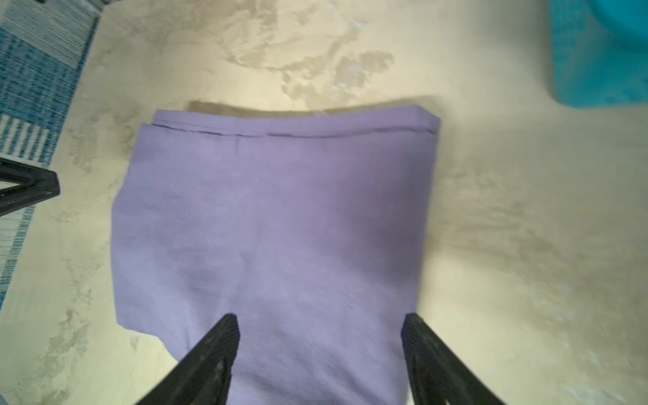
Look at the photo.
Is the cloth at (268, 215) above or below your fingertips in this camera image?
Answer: Above.
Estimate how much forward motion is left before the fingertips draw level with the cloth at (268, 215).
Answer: 0.115 meters.
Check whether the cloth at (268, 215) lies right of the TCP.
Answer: No.
